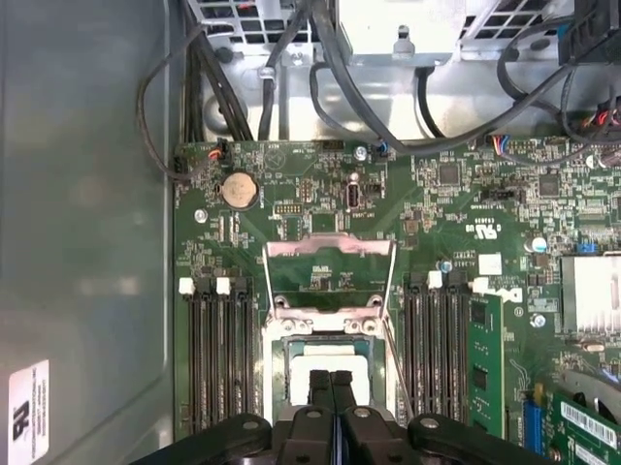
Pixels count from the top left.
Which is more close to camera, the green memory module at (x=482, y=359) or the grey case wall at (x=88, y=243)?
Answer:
grey case wall
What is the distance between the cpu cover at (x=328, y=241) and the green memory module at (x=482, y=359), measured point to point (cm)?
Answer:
10.3
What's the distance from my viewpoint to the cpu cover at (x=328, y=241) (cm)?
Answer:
22.0
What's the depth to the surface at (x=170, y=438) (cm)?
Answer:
22.1
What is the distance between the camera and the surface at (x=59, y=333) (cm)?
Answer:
12.9
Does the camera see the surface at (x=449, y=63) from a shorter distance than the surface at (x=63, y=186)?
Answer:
no
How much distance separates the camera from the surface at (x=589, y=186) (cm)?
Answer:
22.2
